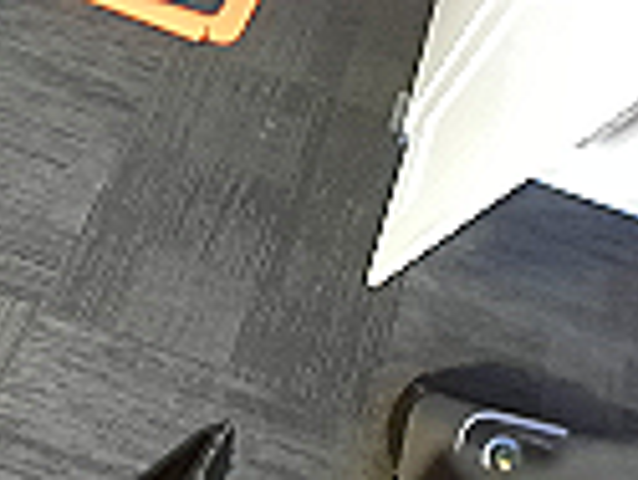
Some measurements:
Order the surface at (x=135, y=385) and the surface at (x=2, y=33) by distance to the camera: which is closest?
the surface at (x=135, y=385)
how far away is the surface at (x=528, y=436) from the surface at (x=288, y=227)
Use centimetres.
51.8 centimeters
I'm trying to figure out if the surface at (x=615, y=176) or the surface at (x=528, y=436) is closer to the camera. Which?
the surface at (x=528, y=436)
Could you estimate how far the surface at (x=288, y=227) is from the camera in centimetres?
88.4 centimeters
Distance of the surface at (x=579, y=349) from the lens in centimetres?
93.9 centimeters
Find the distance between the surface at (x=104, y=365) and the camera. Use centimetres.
74.3 centimeters
